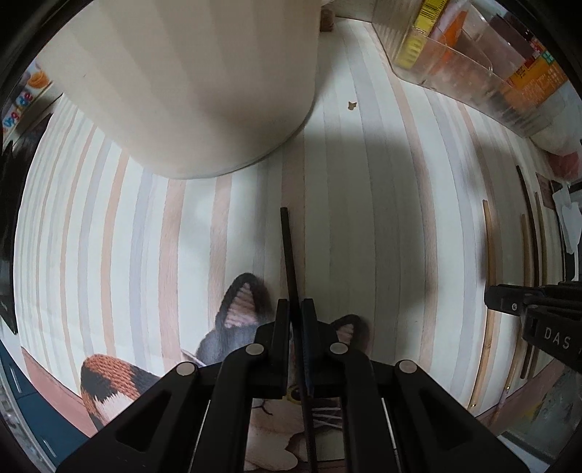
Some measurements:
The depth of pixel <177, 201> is 12.9 centimeters.
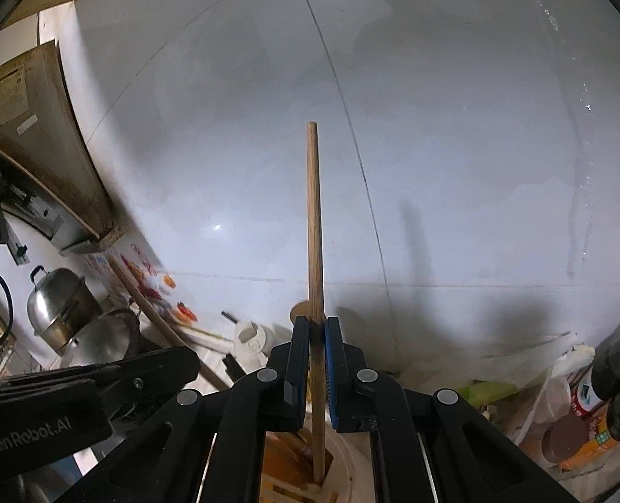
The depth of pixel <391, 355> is 32.4 centimeters.
